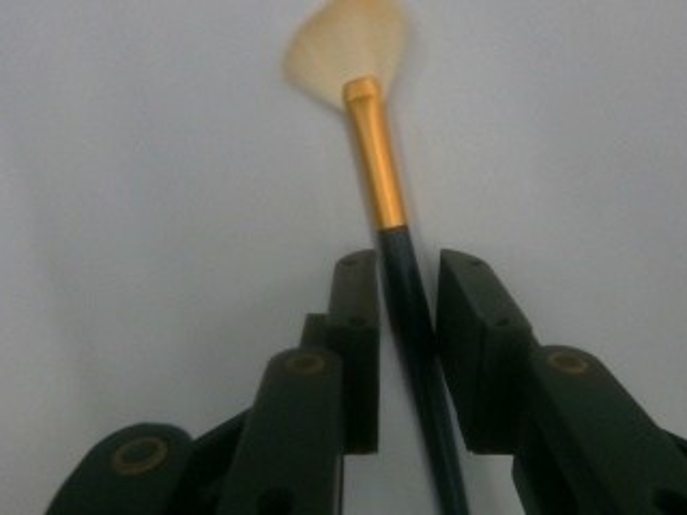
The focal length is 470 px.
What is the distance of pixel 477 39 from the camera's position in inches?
4.37

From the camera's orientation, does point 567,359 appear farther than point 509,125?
No

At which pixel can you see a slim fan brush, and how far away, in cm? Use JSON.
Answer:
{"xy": [383, 183], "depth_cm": 10.4}

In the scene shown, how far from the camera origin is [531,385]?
0.207 ft

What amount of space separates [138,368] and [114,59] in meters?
0.07

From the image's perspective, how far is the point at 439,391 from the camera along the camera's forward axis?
0.307 ft

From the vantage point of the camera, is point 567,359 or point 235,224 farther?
point 235,224

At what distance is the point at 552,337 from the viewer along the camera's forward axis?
108 millimetres

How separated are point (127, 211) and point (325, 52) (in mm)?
59

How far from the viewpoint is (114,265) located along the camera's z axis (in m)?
0.11

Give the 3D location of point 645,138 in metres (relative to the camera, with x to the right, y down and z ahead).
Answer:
(0.073, -0.029, 0.109)

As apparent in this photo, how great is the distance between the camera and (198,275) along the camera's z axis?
0.368ft

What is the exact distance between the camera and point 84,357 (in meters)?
0.11

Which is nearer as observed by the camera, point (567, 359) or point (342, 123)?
point (567, 359)

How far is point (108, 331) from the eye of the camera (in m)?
0.11

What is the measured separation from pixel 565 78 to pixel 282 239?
0.08 metres

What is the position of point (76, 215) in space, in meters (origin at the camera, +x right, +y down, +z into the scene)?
(-0.064, -0.010, 0.114)

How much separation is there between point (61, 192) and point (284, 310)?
0.06m
